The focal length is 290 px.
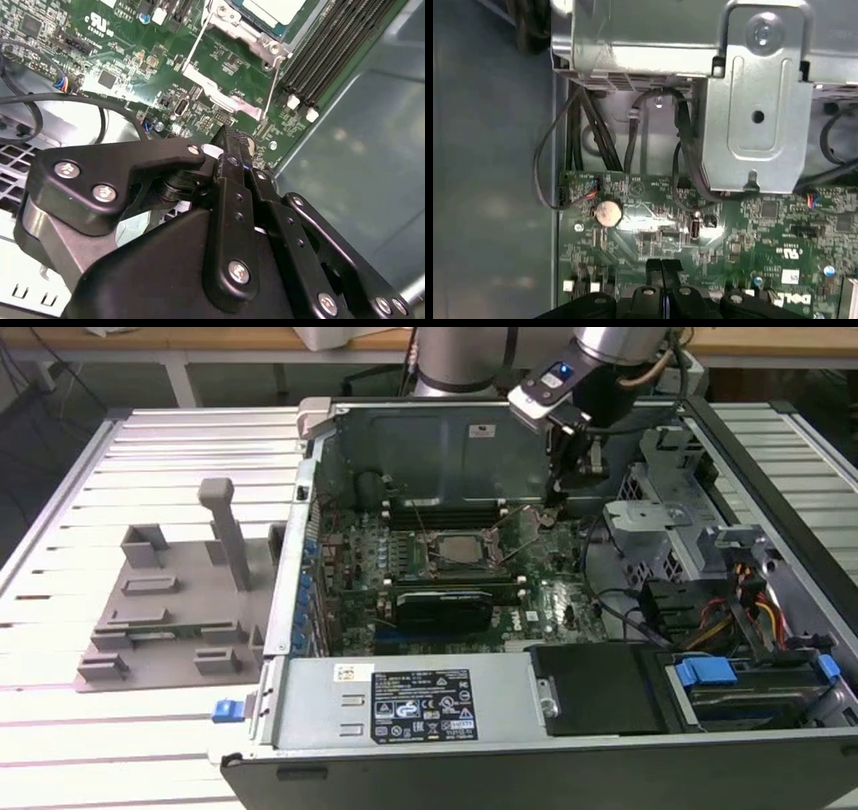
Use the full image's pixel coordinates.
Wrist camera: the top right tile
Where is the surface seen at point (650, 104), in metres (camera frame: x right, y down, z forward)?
(0.004, -0.043, 0.230)

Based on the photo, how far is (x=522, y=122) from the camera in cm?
16.0

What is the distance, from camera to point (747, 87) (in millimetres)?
134

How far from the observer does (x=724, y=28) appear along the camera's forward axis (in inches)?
5.23

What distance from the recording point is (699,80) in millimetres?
146

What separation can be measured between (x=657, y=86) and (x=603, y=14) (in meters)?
0.067

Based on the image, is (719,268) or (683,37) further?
(719,268)

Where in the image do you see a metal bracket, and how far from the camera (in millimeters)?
[756,118], 136 millimeters

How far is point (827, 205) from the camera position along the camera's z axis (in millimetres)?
222

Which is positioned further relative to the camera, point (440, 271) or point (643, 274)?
point (643, 274)

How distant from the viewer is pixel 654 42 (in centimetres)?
13.4

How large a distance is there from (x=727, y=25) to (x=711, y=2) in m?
0.013

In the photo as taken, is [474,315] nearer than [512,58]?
Yes

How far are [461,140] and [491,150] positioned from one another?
21 mm

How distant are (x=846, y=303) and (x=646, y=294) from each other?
0.204 m

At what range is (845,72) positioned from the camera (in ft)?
0.440

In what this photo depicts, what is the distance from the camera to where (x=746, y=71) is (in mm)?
133

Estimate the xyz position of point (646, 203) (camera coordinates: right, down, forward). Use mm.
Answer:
(1, 34, 227)
